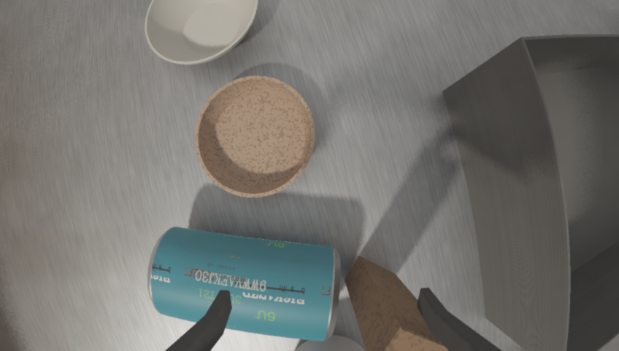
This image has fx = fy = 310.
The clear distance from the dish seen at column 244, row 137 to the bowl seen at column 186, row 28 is 2.1 cm.
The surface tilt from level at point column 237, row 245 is 68°.
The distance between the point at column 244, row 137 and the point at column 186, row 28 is 11.5 cm.
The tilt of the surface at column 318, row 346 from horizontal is 84°.
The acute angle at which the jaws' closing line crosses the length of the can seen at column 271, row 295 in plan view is 5°.
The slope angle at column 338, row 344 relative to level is 84°.
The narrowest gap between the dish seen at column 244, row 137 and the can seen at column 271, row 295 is 2.7 cm.
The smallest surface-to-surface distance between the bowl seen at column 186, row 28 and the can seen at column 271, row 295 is 11.7 cm.
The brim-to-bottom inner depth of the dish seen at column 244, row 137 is 2.0 cm.
